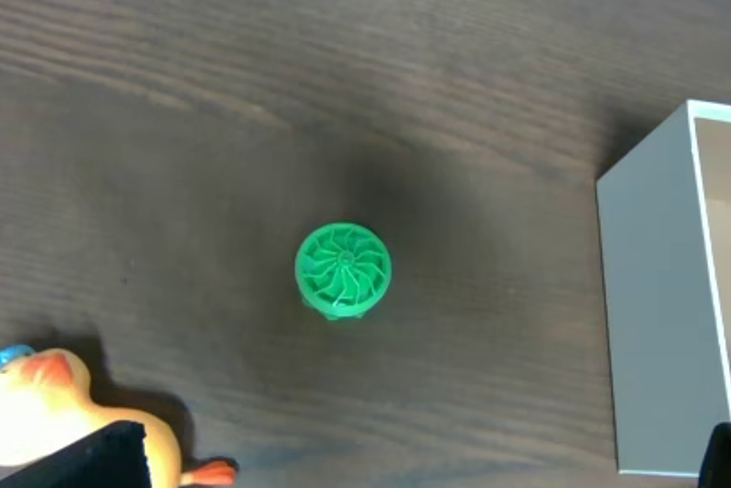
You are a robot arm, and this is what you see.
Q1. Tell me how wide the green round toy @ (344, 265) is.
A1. 52 millimetres

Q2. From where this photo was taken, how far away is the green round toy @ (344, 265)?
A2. 307 millimetres

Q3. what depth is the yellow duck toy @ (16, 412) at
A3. 243 millimetres

